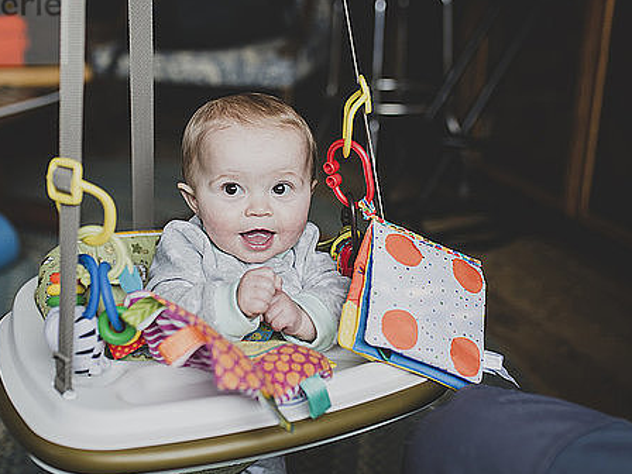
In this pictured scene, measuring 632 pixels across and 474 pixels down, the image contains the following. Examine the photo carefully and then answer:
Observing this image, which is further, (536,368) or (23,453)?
(536,368)

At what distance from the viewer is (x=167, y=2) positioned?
274 cm

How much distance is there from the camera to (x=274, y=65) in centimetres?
259

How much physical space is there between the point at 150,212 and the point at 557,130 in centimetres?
150

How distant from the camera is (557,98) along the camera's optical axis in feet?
7.33

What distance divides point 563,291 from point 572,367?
0.40 meters

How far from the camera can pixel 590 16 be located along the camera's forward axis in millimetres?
2058

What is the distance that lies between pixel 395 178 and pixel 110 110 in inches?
47.1

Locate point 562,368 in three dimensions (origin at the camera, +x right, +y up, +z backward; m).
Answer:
(0.48, -0.26, -1.59)

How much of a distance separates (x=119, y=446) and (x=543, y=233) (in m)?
1.82

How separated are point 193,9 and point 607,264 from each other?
1592 millimetres

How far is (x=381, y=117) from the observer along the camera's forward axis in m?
2.72

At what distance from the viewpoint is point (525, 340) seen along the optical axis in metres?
1.71

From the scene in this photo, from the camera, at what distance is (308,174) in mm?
920

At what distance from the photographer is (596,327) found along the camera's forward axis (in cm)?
177

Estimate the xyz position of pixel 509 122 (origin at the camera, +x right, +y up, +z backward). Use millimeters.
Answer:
(594, 353, -2474)

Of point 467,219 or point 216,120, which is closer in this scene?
point 216,120

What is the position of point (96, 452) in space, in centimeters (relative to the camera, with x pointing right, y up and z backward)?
(-19, -18, -66)

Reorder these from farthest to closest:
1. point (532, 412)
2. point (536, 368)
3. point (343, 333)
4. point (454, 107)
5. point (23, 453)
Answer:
1. point (454, 107)
2. point (536, 368)
3. point (23, 453)
4. point (343, 333)
5. point (532, 412)

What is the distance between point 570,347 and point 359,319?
3.33 ft

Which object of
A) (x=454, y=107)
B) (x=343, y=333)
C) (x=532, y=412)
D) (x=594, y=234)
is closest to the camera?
(x=532, y=412)

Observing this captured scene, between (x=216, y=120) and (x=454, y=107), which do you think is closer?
(x=216, y=120)

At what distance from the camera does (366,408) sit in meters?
0.76
